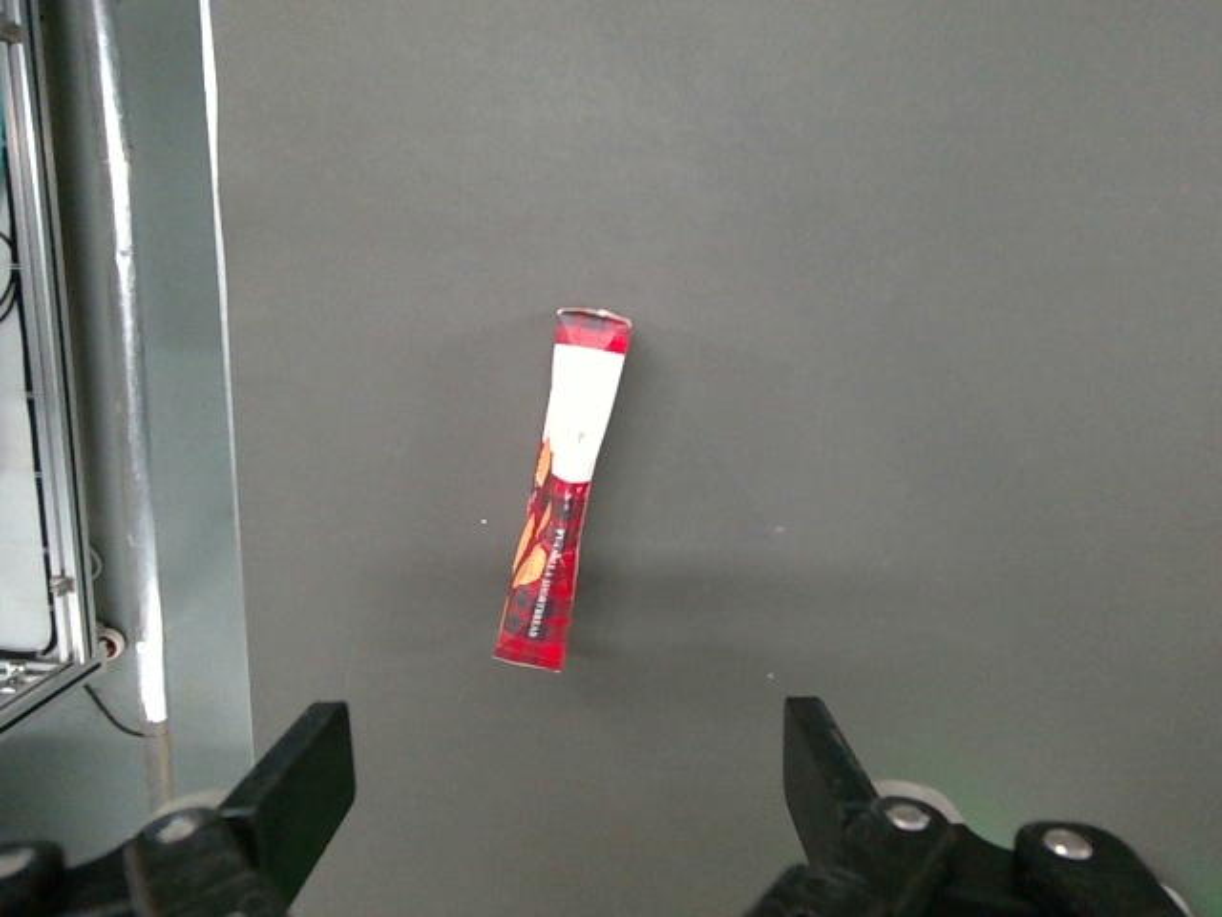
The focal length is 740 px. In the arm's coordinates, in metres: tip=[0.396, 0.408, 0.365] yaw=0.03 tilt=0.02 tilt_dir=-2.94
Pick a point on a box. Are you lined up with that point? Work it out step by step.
Box: at (564, 490)
Where the gripper would land: (608, 455)
Error right in the image: about -0.022 m
Error up in the image: about -0.002 m
Image right, in the arm's axes = (cos(yaw), sin(yaw)) = (cos(0.03), sin(0.03)) = (1.000, 0.030)
Image up, in the arm's axes = (-sin(yaw), cos(yaw)) = (-0.030, 1.000)
Move = error right * image right + error up * image up = -0.022 * (1.000, 0.030) + (-0.002) * (-0.030, 1.000) = (-0.022, -0.003) m
New position = tip + move = (0.396, 0.408) + (-0.022, -0.003) = (0.374, 0.405) m
Distance to move = sqrt((-0.022)^2 + (-0.003)^2) = 0.022 m
Lined up (within 0.02 m)? 0.022 >= 0.02, so no
